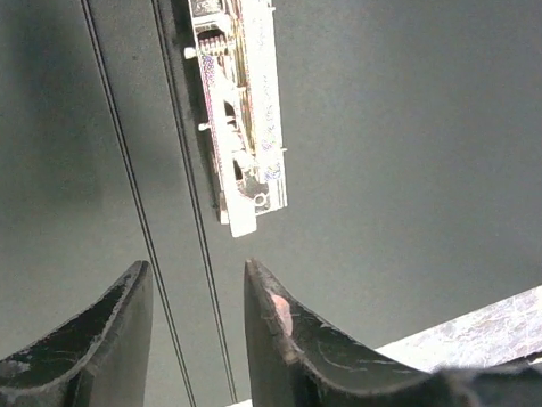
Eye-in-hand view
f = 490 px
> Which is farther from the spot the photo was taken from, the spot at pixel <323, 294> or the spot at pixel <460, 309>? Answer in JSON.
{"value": "spot at pixel <460, 309>"}
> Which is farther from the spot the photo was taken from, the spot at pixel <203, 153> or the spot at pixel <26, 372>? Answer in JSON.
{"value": "spot at pixel <203, 153>"}
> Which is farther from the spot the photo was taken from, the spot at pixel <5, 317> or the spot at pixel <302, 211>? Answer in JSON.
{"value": "spot at pixel <302, 211>"}
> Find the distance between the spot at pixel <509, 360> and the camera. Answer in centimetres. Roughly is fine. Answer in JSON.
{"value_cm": 33}
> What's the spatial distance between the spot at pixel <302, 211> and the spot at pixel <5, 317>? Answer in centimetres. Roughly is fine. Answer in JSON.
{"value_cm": 12}
